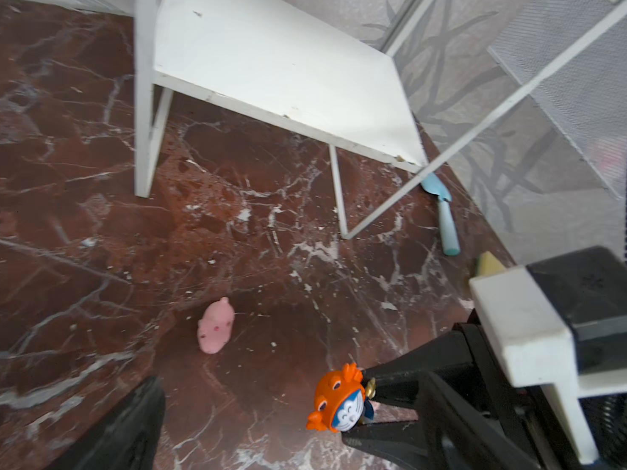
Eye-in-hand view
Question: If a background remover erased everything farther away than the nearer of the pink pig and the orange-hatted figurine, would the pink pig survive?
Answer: no

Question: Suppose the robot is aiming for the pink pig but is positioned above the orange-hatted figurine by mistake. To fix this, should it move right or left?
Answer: left

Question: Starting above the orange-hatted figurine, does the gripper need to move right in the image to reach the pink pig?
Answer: no

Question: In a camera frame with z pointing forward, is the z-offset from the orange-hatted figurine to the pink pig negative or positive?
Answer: positive

